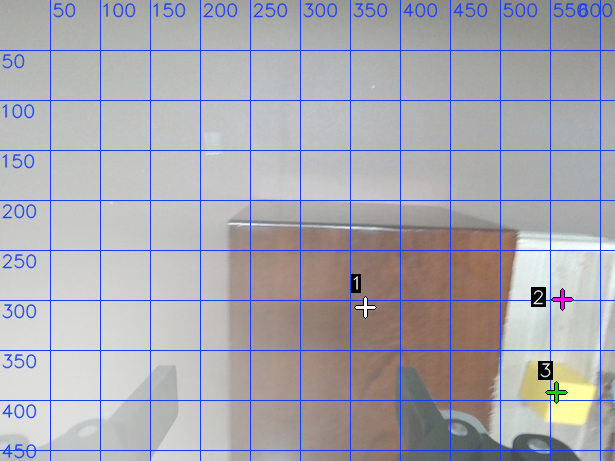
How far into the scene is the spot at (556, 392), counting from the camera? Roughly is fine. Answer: Around 41 centimeters.
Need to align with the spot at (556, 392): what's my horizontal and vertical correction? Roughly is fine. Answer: Right 29 centimeters / down 14 centimeters.
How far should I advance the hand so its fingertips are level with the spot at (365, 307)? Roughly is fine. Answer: Around 17 centimeters.
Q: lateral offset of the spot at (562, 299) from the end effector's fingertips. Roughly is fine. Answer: Right 32 centimeters.
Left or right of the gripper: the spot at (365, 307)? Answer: Right.
